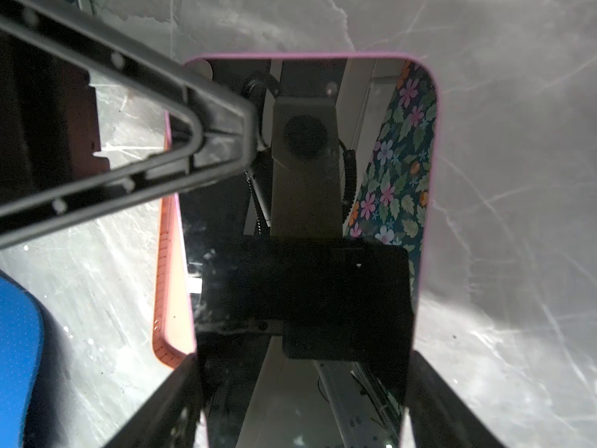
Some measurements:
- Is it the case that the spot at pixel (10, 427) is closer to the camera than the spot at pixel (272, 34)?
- no
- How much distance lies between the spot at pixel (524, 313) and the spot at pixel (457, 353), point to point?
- 34 mm
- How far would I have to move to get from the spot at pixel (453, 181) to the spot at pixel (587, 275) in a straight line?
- 64 mm
